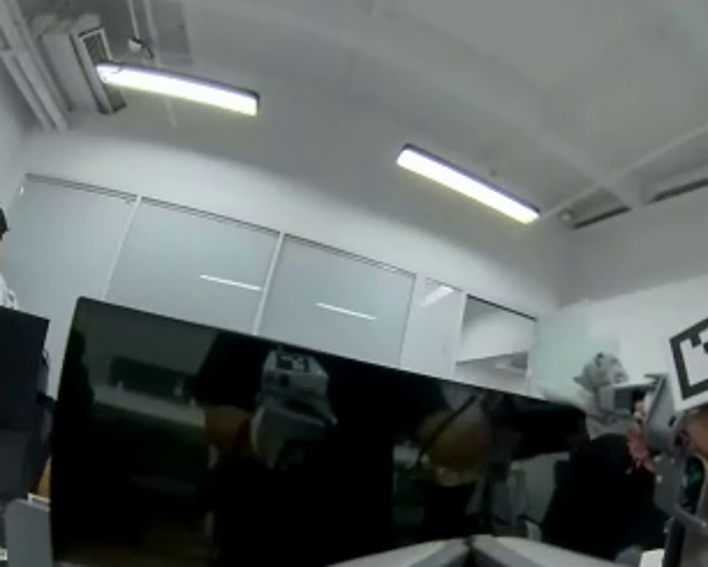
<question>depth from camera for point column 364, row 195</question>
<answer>316.1 cm.</answer>
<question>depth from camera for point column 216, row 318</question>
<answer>264.0 cm.</answer>
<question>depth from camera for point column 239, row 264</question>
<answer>278.3 cm.</answer>
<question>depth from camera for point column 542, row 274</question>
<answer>340.2 cm.</answer>
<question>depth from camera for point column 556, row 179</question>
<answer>314.5 cm.</answer>
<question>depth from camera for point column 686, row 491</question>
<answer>15.2 cm.</answer>
